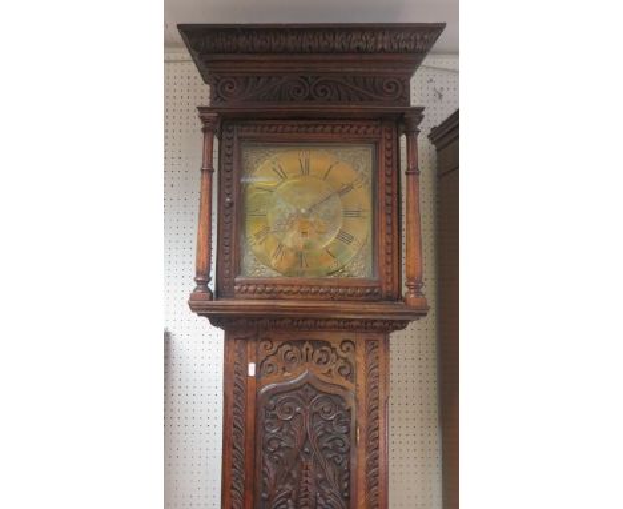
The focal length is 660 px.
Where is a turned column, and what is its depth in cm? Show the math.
Pixel: (413, 215)
Edges: (412, 112), (414, 307)
Size in pixels = sqrt((414 - 412)^2 + (307 - 112)^2) = 195 px
True size: about 40.3 cm
Depth = focal length * true size / size in pixels = 660 * 40.3 / 195 = 136.4 cm
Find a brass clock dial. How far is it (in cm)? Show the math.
Pixel: (308, 211)
Edges: (292, 276), (322, 145)
Size in pixels = sqrt((322 - 292)^2 + (276 - 145)^2) = 134 px
True size: about 28.2 cm
Depth = focal length * true size / size in pixels = 660 * 28.2 / 134 = 138.9 cm
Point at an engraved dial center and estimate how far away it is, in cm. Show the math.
Pixel: (305, 213)
Edges: (274, 191), (336, 235)
Size in pixels = sqrt((336 - 274)^2 + (235 - 191)^2) = 76 px
True size: about 15.9 cm
Depth = focal length * true size / size in pixels = 660 * 15.9 / 76 = 138.1 cm
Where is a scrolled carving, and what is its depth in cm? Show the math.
Pixel: (309, 88)
Edges: (212, 89), (408, 88)
Size in pixels = sqrt((408 - 212)^2 + (89 - 88)^2) = 196 px
True size: about 41.3 cm
Depth = focal length * true size / size in pixels = 660 * 41.3 / 196 = 139.1 cm
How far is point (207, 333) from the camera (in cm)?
173.0
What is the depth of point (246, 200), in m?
1.404
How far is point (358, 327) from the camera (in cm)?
137.9
